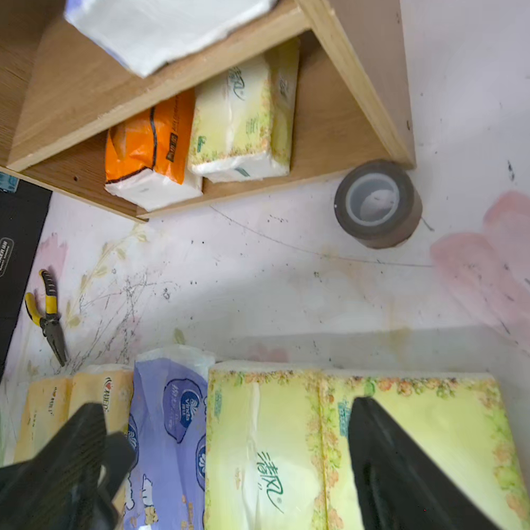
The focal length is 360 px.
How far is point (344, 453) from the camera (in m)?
0.201
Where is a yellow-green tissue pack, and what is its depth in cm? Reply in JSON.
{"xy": [240, 138], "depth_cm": 30.5}
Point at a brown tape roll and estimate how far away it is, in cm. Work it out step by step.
Position in the image: (378, 204)
Edge pixels: (356, 167), (397, 244)
Size in pixels = √((397 - 356)² + (244 - 167)²) = 87 px
Actual size ≈ 6.1 cm
Distance from the camera = focal length × actual size / size in pixels = 360 × 6.1 / 87 = 25.2 cm
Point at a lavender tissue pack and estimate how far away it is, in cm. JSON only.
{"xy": [166, 433], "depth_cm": 29.0}
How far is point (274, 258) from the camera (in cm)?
32.8
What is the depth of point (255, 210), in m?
0.356
